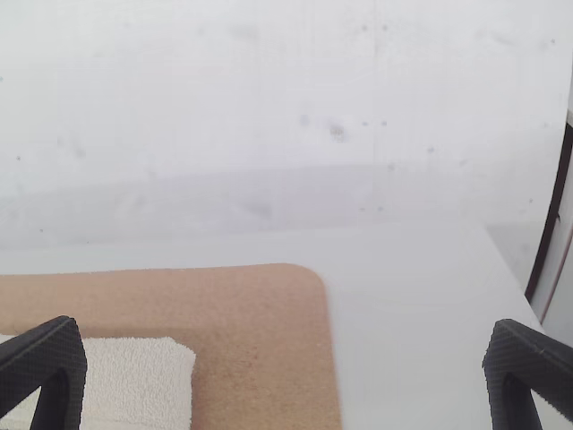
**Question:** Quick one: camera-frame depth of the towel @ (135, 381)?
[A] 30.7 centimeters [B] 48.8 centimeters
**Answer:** [A]

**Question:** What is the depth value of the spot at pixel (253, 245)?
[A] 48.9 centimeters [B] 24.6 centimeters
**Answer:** [A]

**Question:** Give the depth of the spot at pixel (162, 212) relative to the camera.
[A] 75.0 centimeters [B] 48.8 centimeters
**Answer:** [A]

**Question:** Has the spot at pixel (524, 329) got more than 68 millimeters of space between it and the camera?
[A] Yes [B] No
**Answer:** [A]

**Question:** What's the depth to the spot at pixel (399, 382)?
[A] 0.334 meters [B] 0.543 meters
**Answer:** [A]

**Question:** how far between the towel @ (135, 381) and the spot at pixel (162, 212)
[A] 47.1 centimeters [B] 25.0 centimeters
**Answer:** [A]

